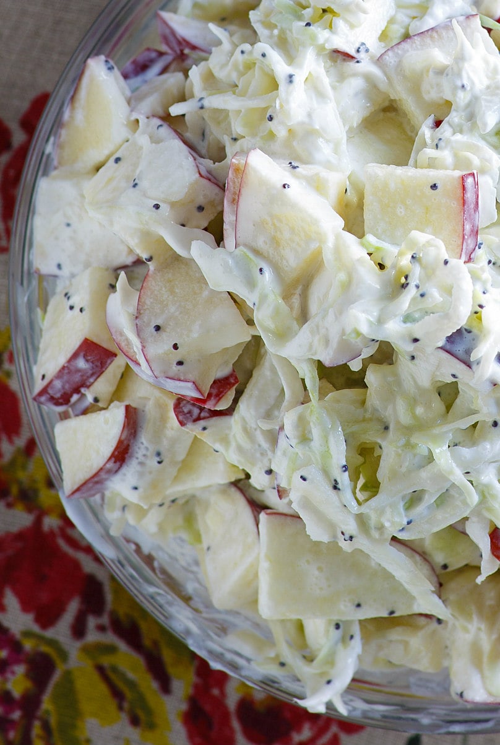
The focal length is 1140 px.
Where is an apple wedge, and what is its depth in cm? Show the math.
Location: (322, 577)
Opposite edges: (260, 555), (418, 612)
Size in the image = √((418 − 260)² + (612 − 555)²) = 168 px
Actual size ≈ 3.3 cm
Distance from the camera = focal length × actual size / size in the image = 1140 × 3.3 / 168 = 22.4 cm
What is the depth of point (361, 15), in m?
0.207
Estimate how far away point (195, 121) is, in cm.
22.1
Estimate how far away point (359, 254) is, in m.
0.187
